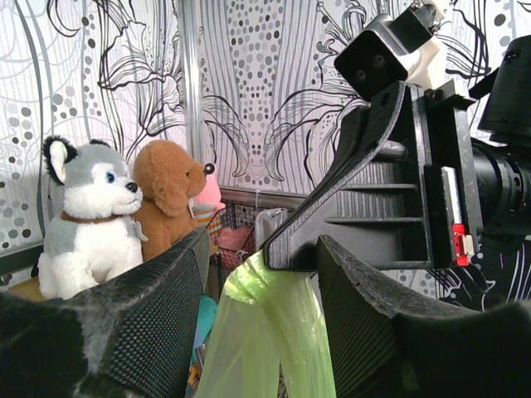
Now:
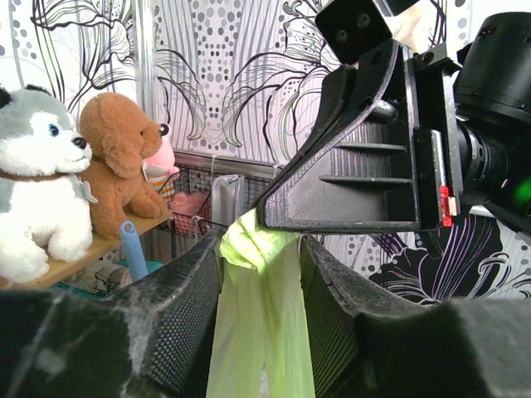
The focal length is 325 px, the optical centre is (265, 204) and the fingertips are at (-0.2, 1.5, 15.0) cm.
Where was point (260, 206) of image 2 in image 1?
[265, 249]
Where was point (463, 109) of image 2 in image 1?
[497, 136]
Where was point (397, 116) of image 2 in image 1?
[408, 155]
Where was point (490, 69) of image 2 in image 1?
[519, 93]
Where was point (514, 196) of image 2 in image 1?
out of view
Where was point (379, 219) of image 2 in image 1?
[392, 258]
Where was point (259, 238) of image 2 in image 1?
[265, 278]
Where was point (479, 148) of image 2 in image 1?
[513, 177]
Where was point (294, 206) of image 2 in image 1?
[298, 249]
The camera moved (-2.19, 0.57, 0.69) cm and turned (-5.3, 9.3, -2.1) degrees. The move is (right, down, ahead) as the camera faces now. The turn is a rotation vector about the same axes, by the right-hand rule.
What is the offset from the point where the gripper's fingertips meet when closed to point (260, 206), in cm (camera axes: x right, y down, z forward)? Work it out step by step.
In image 1: (265, 249)
Lens distortion: small
Corrected for the turn = (265, 249) rotated by (5.3, -9.3, 2.1) degrees = (211, 218)
Parallax in x = 211 - 260 = -49 px
Pixels from centre = 211 - 265 = -54 px
Depth = (focal length × move right - pixels from centre × move ahead) / parallax = (325 × (-2.19) - (-54) × 0.69) / (-49) = (-711.75 - (-37.26)) / (-49) = -674.49 / (-49) = 13.8 cm
Right of the camera = (x - centre x) × depth / focal length = (260 - 265) × 13.8 / 325 = -0.2 cm
Down from the camera = (y - centre y) × depth / focal length = (206 - 204) × 13.8 / 325 = 0.1 cm
From the fingertips = (right, down, depth) - fingertips = (-0.2, 0.1, 13.8) - (-0.2, 1.5, 15.0) = (0.0, -1.4, -1.2) cm
Between the fingers? no
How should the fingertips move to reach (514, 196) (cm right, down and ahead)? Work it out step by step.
In image 1: out of view, so can't triangulate
Depth ≈ 19.4 cm
Right of the camera ≈ 15.1 cm
Down from the camera ≈ -0.4 cm
From the fingertips = (right, down, depth) - fingertips = (15.1, -0.4, 19.4) - (-0.2, 1.5, 15.0) = (15.3, -1.9, 4.4) cm
Between the fingers? no
